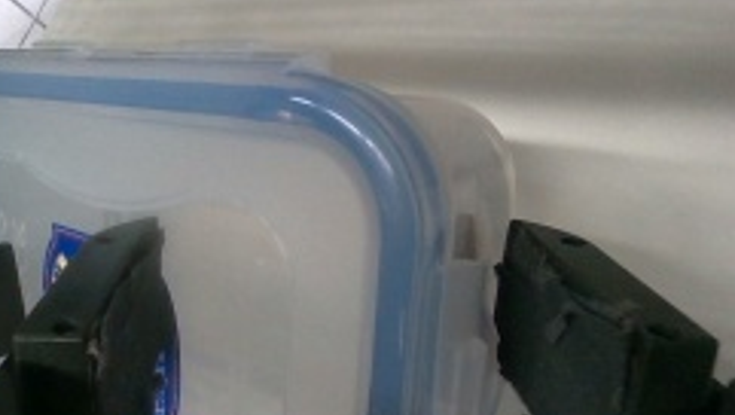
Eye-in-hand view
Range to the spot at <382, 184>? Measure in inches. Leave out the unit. 3.0
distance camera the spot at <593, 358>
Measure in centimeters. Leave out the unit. 8.0
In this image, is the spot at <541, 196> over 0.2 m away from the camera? No.
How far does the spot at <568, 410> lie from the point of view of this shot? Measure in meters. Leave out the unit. 0.085
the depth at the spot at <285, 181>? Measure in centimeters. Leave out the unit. 8.3
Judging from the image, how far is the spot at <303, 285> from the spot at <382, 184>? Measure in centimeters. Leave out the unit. 1.8
